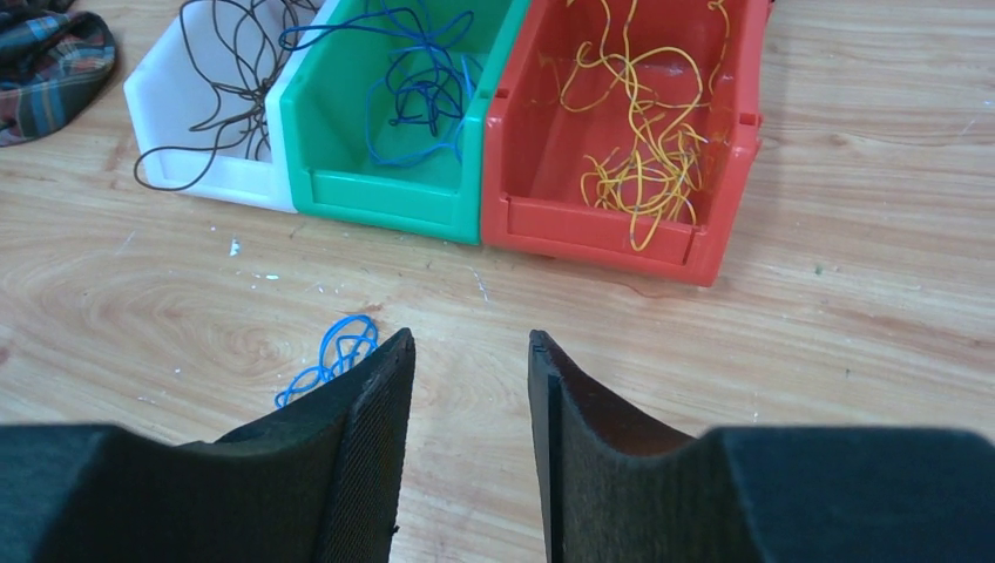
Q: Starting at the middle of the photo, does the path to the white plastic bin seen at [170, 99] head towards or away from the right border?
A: Away from.
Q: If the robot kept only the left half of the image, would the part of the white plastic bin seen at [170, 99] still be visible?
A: Yes.
